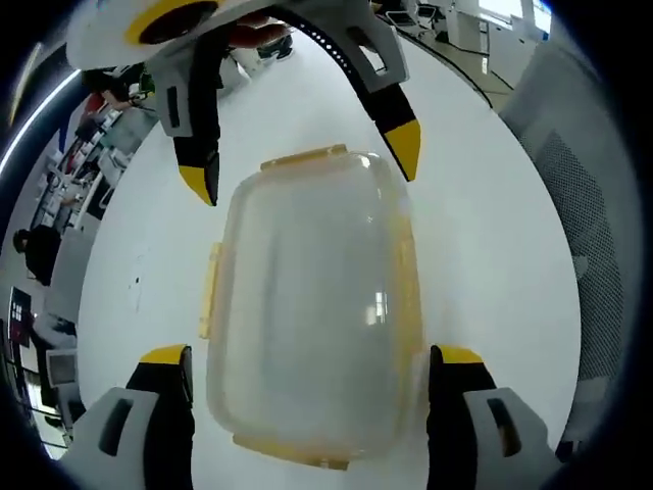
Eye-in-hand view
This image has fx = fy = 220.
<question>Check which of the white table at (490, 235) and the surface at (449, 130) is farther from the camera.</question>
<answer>the surface at (449, 130)</answer>
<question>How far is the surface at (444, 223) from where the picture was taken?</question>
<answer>0.16 m</answer>
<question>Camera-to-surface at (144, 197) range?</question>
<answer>0.40 m</answer>
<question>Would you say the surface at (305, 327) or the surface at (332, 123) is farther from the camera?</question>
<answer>the surface at (332, 123)</answer>
